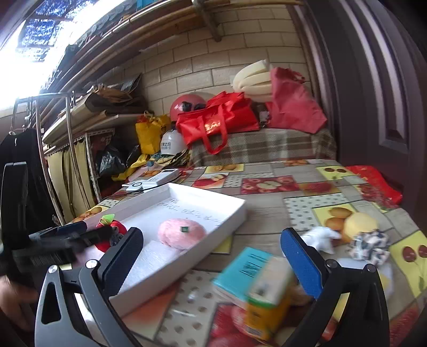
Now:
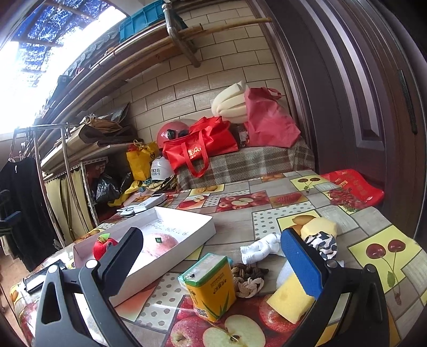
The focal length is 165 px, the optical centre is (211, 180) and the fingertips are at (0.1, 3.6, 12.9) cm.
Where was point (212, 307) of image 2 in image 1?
[272, 327]
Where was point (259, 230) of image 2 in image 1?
[296, 220]
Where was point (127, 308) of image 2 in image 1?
[141, 320]
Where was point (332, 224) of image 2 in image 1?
[374, 221]
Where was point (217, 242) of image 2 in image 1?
[250, 232]
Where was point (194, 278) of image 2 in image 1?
[265, 297]
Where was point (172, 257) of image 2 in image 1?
[200, 251]
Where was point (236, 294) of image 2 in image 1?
[291, 303]
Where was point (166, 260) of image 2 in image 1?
[193, 255]
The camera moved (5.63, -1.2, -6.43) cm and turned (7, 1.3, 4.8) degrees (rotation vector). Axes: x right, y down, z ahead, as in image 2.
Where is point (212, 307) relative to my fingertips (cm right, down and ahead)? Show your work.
Same point in image 1: (272, 327)
Lens distortion: too large to triangulate
Depth ≈ 13.6 cm
Right of the camera ≈ 0.1 cm
Down from the camera ≈ 13.4 cm
Offset = (right, down, depth) - fingertips = (0.1, 13.4, 13.6) - (0.1, 3.6, 12.9) = (0.0, 9.8, 0.7) cm
Is that point where the fingertips would close? no
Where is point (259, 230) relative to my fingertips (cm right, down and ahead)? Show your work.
Same point in image 1: (296, 220)
Lens distortion: too large to triangulate
Depth ≈ 32.9 cm
Right of the camera ≈ 10.3 cm
Down from the camera ≈ 10.6 cm
Offset = (right, down, depth) - fingertips = (10.3, 10.6, 32.9) - (0.1, 3.6, 12.9) = (10.2, 7.0, 20.0) cm
Is that point where the fingertips would close? no
